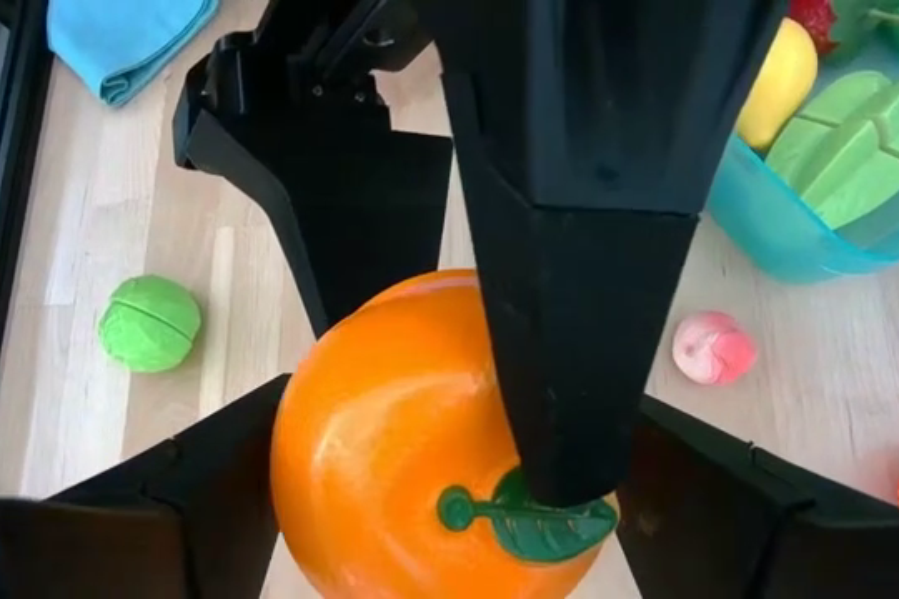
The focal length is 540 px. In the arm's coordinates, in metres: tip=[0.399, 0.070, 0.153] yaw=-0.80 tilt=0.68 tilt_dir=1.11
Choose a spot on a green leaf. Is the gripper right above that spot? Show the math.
Green leaf: pixel (525, 528)
Where the gripper would land: (446, 398)
Offset right in the picture: about 0.015 m
Offset up in the picture: about -0.022 m
Picture right, in the arm's axes = (cos(yaw), sin(yaw)) = (cos(-0.80), sin(-0.80)) = (0.697, -0.717)
Picture up, in the arm's axes = (-sin(yaw), cos(yaw)) = (0.717, 0.697)
Move = offset right * picture right + offset up * picture up = 0.015 * (0.697, -0.717) + (-0.022) * (0.717, 0.697) = (-0.005, -0.026) m
New position = tip + move = (0.399, 0.070) + (-0.005, -0.026) = (0.394, 0.044) m
Length of the move = sqrt((-0.005)^2 + (-0.026)^2) = 0.026 m
Lined up (within 0.02 m)? 0.026 >= 0.02, so no
